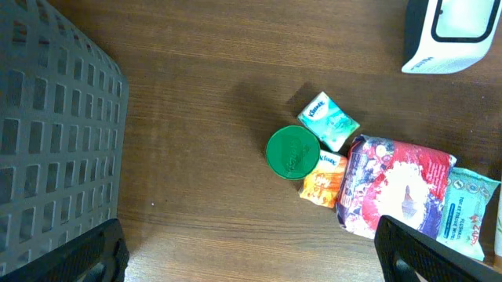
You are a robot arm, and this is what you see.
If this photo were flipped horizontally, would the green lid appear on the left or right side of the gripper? Left
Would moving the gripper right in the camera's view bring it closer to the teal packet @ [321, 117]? Yes
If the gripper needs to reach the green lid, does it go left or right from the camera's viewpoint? Right
